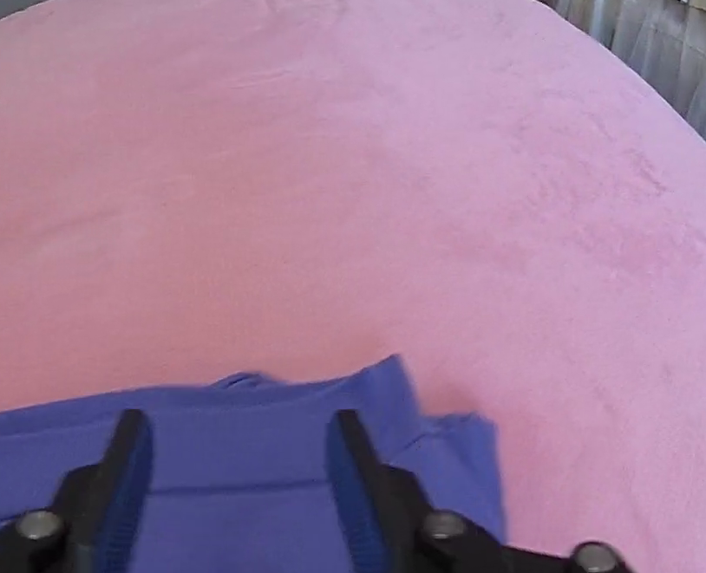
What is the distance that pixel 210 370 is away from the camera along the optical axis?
0.979ft

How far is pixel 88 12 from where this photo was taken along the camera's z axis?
2.828 ft

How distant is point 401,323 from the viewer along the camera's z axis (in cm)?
31.3

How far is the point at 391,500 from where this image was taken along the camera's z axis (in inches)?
3.53

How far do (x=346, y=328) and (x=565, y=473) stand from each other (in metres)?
0.15

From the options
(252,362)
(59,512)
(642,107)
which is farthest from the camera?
(642,107)

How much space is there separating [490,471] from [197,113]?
1.427ft

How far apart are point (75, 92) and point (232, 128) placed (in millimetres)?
286

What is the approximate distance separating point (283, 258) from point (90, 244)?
0.16 metres

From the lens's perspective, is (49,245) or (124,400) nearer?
(124,400)

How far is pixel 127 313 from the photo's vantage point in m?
0.33

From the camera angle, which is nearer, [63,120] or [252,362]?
[252,362]

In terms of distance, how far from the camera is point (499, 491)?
221 millimetres

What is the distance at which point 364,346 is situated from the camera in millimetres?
305

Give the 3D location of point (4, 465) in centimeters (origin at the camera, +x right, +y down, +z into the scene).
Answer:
(-17.9, 9.7, 22.6)

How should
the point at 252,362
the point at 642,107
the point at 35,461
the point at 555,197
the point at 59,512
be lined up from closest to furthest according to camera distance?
the point at 59,512 → the point at 35,461 → the point at 252,362 → the point at 555,197 → the point at 642,107

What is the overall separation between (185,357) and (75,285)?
12.1 cm

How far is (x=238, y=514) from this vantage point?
0.711 feet

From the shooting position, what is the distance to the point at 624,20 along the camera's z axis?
953 mm

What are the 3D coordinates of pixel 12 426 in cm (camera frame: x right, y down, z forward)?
(-18.3, 7.9, 24.3)

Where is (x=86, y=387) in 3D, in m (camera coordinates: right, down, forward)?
(-0.162, 0.063, 0.295)

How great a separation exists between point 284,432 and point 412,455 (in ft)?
0.20

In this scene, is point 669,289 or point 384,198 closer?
point 669,289
